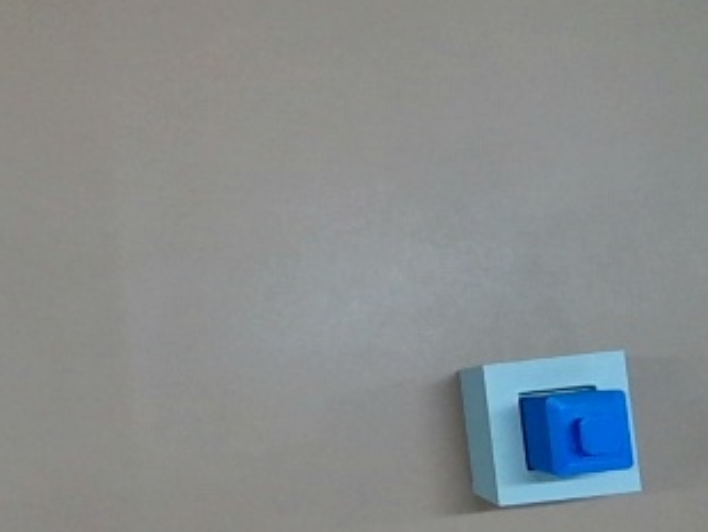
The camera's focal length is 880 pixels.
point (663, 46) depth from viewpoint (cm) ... 69.4
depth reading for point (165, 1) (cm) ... 67.1
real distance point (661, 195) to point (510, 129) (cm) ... 12.0
